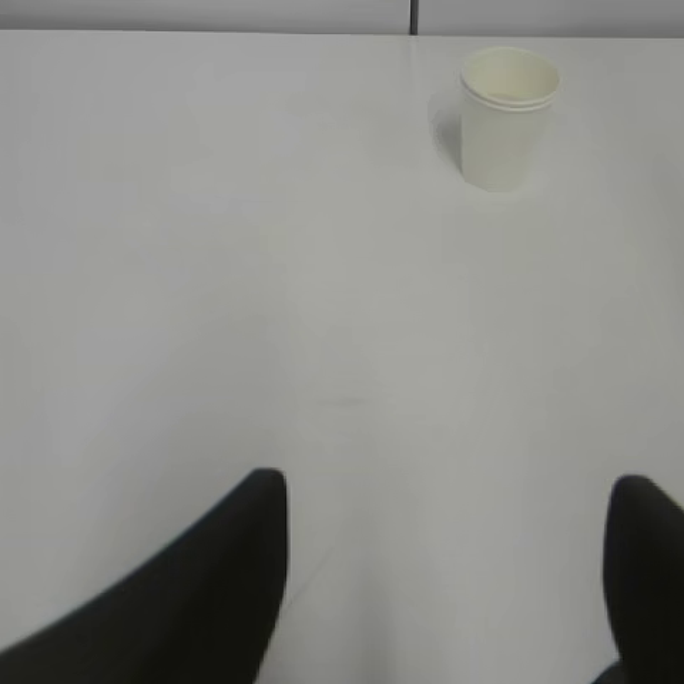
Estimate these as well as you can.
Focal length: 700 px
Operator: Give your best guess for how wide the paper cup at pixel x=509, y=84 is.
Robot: 0.060 m.
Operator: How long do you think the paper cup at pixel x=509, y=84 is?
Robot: 0.102 m.
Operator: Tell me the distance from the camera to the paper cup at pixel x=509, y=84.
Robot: 0.534 m.
